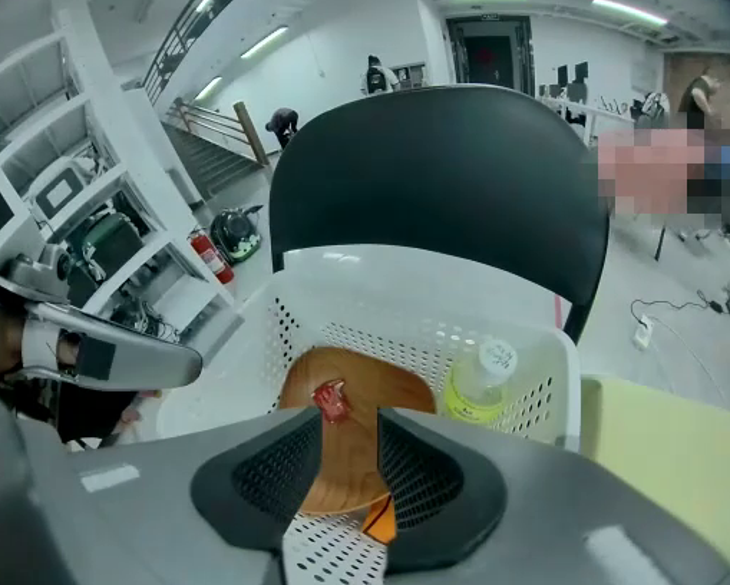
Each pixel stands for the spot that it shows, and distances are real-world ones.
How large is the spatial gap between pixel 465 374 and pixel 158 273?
6.732 ft

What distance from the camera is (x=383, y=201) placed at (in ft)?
0.813

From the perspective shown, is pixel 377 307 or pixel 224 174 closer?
pixel 377 307

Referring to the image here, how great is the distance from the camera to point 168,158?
2.015 m

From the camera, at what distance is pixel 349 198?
0.263 m

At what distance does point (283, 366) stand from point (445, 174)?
34.0cm

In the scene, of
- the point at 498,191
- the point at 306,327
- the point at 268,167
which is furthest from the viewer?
the point at 268,167

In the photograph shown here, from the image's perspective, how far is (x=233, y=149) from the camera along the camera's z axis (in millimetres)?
3418

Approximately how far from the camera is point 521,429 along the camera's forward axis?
0.511ft

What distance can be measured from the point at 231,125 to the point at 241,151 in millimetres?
553

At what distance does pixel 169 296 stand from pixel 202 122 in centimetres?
433.2

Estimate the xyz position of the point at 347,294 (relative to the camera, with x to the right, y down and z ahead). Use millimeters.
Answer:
(-20, 3, 256)

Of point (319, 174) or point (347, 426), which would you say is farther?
point (347, 426)

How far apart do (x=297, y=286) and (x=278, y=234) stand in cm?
10.5

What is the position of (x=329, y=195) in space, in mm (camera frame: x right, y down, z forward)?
(-46, -128, 271)

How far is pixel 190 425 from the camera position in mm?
181

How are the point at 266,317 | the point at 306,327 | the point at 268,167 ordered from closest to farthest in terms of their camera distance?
the point at 266,317
the point at 306,327
the point at 268,167

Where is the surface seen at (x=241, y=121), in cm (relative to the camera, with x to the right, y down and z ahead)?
(-202.9, -295.0, 282.1)

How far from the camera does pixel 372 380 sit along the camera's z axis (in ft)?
1.046

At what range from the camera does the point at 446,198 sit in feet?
0.704

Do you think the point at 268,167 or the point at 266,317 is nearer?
the point at 266,317

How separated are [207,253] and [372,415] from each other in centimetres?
153.9

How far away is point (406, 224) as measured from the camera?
0.817 ft
